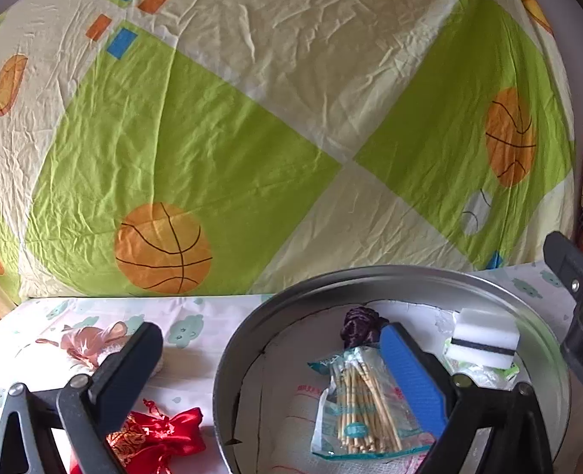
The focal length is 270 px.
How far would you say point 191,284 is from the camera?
360 mm

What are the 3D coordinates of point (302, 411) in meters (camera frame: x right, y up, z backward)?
(0.010, -0.120, -0.153)

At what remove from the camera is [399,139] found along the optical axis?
297 mm

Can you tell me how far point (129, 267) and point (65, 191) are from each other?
0.511ft

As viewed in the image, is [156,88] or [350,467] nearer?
[350,467]

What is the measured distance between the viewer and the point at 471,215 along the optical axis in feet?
1.091

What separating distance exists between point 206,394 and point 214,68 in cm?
33.8

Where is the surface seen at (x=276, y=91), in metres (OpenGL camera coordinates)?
(-0.014, 0.160, -0.257)

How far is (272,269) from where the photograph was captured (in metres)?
0.362

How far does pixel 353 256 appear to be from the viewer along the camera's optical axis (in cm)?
36.2

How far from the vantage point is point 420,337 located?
23.9cm

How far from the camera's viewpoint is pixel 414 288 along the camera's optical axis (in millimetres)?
274

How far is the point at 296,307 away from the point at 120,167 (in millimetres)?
270

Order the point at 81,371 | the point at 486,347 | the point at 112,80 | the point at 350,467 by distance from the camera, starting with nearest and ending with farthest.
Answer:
the point at 350,467
the point at 486,347
the point at 81,371
the point at 112,80

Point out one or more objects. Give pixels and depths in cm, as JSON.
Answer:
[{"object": "round metal tray", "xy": [235, 356], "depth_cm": 18.1}, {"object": "dark purple scrunchie", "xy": [359, 325], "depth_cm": 22.3}, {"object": "cloud-print sheet", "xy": [200, 325], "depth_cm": 30.8}, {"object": "red pouch", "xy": [162, 433], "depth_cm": 13.0}]

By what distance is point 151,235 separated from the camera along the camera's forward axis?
1.004 feet

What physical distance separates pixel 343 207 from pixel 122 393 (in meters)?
0.307

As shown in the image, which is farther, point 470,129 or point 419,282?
point 470,129
